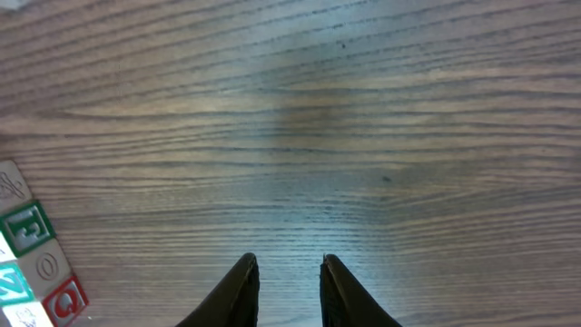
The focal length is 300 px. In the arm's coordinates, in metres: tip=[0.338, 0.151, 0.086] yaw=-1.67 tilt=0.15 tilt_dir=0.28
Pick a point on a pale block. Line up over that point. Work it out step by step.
Pale block: pixel (14, 192)
Going straight down, the gripper lands at: (297, 176)
Offset right in the image: about -0.190 m
Offset up in the image: about -0.016 m
Image right, in the arm's axes = (cos(yaw), sin(yaw)) = (cos(-1.67), sin(-1.67)) = (-0.099, -0.995)
Image up, in the arm's axes = (-sin(yaw), cos(yaw)) = (0.995, -0.099)
Move = offset right * image right + offset up * image up = -0.190 * (-0.099, -0.995) + (-0.016) * (0.995, -0.099) = (0.003, 0.191) m
Goal = tip + move = (0.338, 0.151) + (0.003, 0.191) = (0.341, 0.342) m
Distance to move = sqrt(0.003^2 + 0.191^2) = 0.191 m
Lined up to begin with (within 0.02 m)? 0.191 >= 0.02, so no
